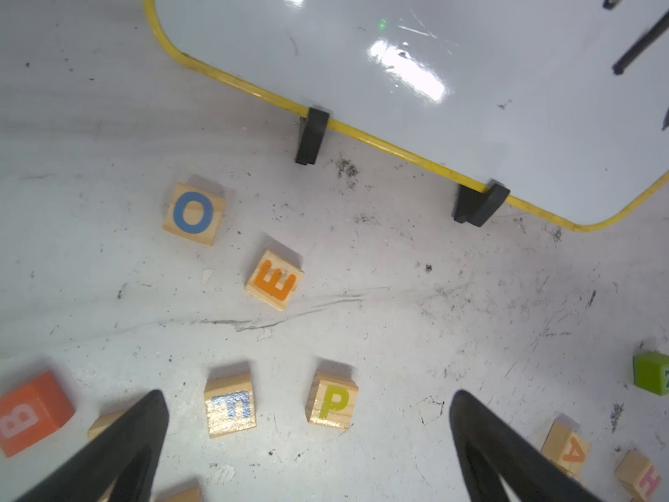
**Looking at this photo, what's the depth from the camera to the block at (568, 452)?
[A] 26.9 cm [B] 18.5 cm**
[A] 26.9 cm

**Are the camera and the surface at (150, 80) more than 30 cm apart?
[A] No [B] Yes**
[A] No

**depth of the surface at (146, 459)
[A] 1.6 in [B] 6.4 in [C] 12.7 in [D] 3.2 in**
[D] 3.2 in

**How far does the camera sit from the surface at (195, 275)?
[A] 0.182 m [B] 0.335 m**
[A] 0.182 m

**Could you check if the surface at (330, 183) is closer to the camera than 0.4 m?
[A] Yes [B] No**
[A] Yes

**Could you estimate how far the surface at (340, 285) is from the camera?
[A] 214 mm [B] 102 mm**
[A] 214 mm

